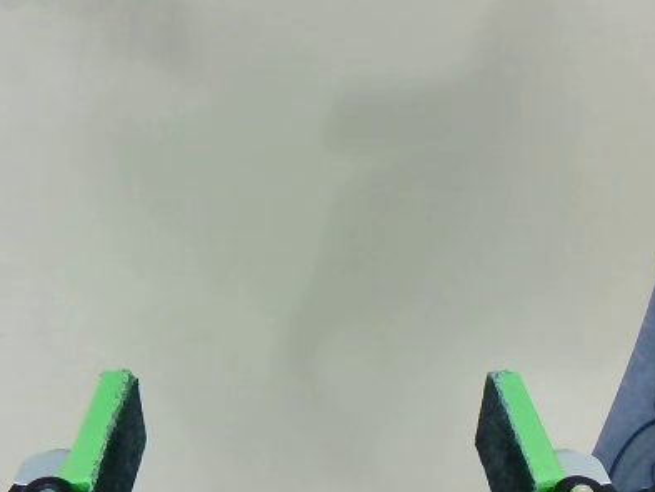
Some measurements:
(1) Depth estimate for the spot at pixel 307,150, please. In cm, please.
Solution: 33.2 cm
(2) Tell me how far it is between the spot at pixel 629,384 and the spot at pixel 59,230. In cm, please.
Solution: 139.9 cm
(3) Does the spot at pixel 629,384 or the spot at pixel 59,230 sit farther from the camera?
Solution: the spot at pixel 629,384
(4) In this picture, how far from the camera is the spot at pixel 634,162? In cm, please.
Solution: 34.9 cm
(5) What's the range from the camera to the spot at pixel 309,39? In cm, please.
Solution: 32.2 cm
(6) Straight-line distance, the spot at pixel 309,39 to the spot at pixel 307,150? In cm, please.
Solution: 6.3 cm
